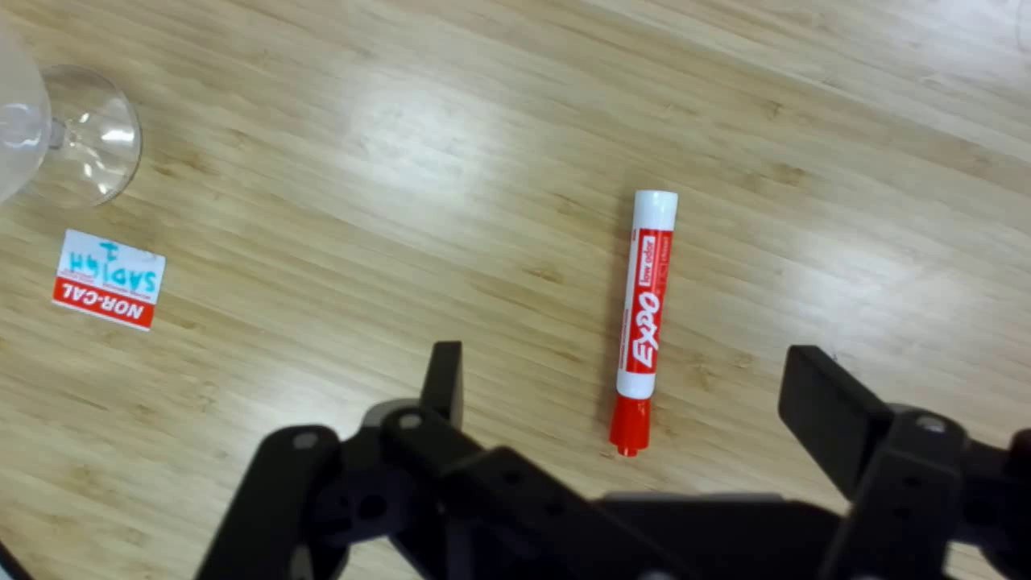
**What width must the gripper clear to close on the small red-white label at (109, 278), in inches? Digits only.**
2.0

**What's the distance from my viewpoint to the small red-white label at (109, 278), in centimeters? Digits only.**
28.7

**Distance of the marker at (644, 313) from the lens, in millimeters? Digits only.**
262

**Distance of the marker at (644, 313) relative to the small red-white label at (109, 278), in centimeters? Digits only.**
25.6

